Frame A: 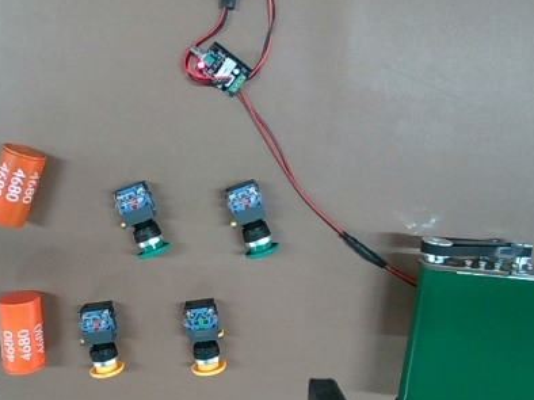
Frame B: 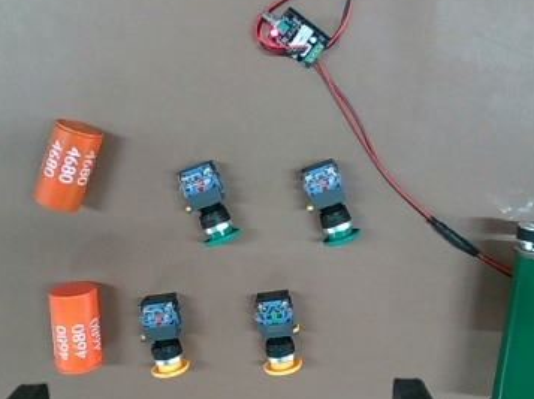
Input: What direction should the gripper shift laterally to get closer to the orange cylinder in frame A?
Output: Left
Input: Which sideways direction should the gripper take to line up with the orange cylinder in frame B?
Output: Left
